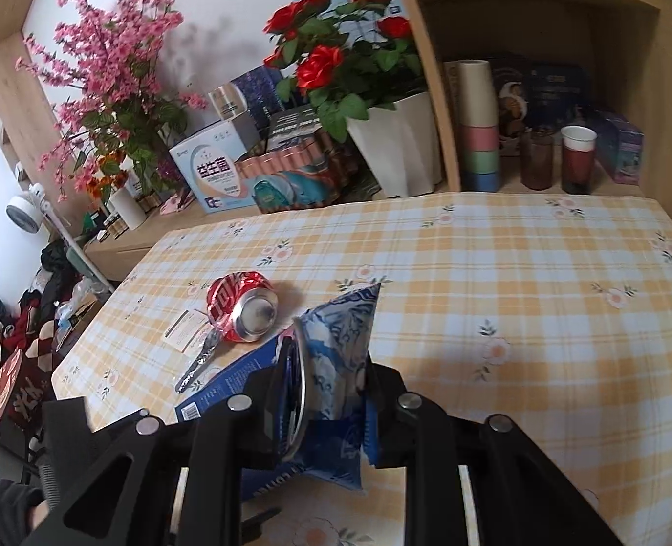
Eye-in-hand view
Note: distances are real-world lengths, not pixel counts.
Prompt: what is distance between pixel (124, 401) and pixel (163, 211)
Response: around 94.8 centimetres

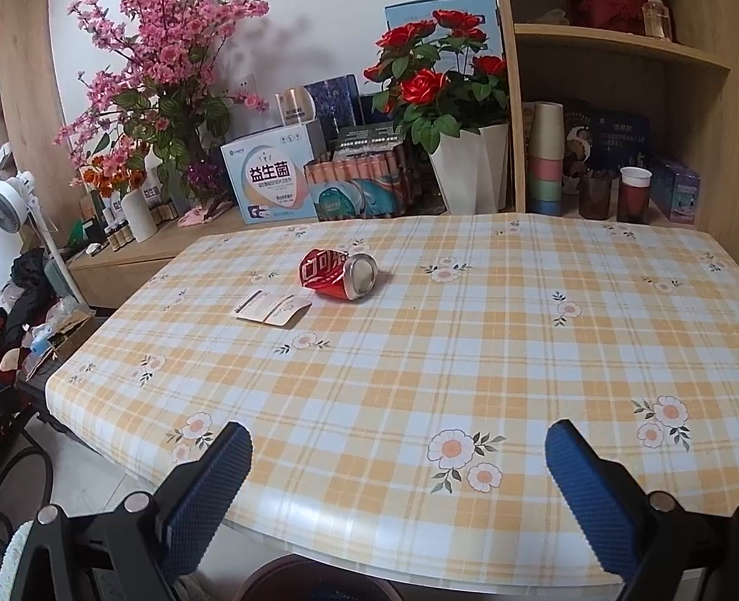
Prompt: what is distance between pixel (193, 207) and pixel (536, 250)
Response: around 128.6 centimetres

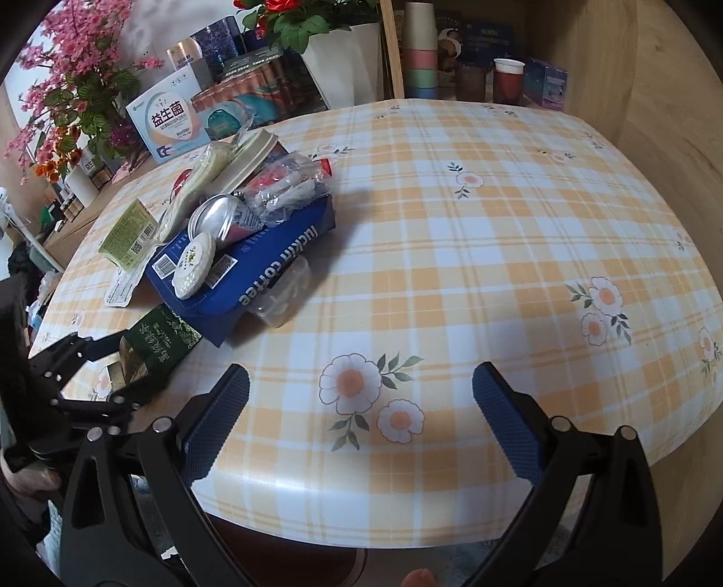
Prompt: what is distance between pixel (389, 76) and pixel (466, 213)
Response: around 42.4 centimetres

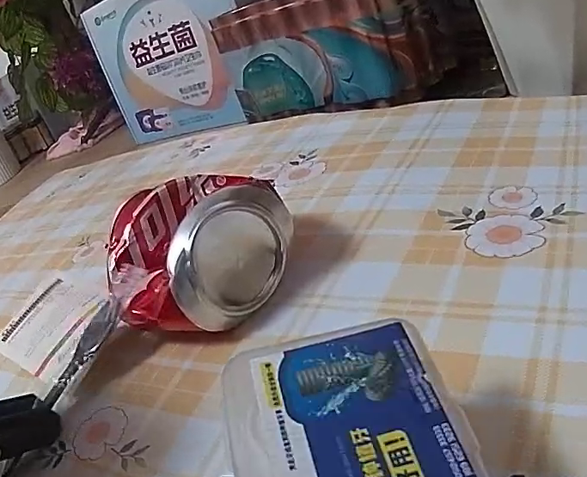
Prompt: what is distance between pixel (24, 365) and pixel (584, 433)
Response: around 28.0 centimetres

